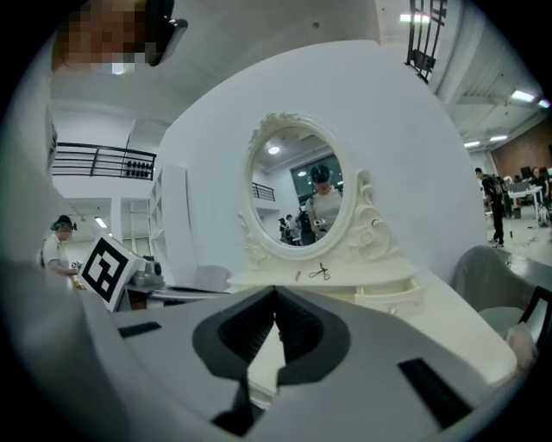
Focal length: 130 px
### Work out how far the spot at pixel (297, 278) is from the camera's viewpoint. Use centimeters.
Approximately 44.4 cm.

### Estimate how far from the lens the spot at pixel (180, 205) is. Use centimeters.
About 106.1 cm from the camera.

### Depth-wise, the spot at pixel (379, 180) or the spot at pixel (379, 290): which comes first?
That would be the spot at pixel (379, 290).

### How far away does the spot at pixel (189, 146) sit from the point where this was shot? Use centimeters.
Close to 116.1 cm.

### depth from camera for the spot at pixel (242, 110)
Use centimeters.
I'd say 73.1 cm.

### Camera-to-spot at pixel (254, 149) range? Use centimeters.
Somewhere near 62.6 cm.

